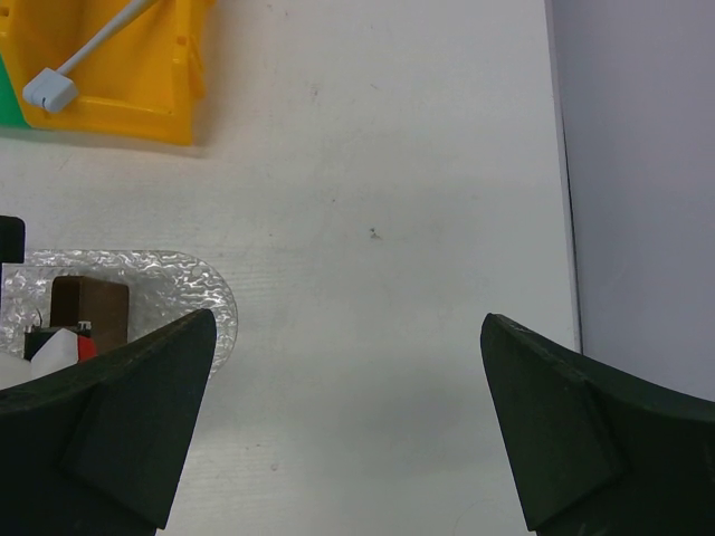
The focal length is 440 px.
Prompt: What's the as-the-crow-flies distance from point (619, 383) to the toothbrush @ (50, 91)? Roughly is fine.
Response: approximately 15 inches

Prompt: point (253, 41) further than 20 inches from cam
Write 1 for yes and 0 for no.
Response: 0

Prompt: Find the distance between the toothbrush @ (50, 91) and the camera. Roughly is fine.
Response: approximately 12 inches

Prompt: Measured from the camera, is point (619, 383) farther than point (216, 170)? Write 1 for yes and 0 for no.
Response: 0

Prompt: depth of point (156, 122)
Roughly is fine.
Response: approximately 13 inches

